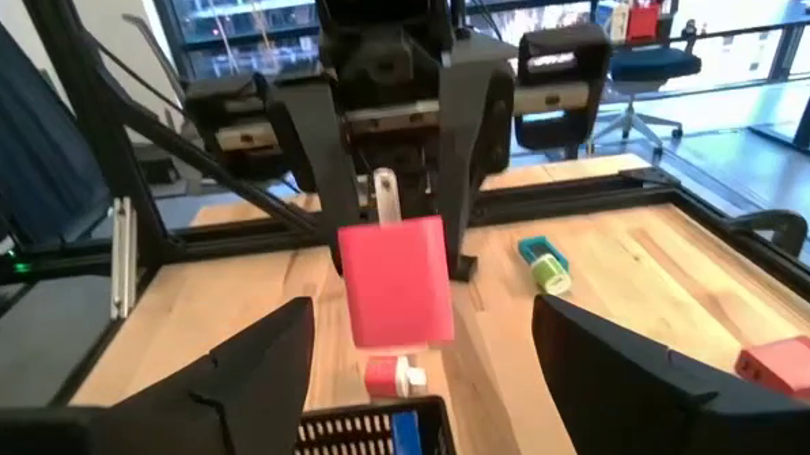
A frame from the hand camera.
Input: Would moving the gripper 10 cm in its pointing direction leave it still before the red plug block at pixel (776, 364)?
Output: Yep
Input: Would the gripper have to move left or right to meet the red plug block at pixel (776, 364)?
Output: right
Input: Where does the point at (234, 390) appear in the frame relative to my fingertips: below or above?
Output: Below
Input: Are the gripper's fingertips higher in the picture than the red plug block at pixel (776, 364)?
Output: Yep
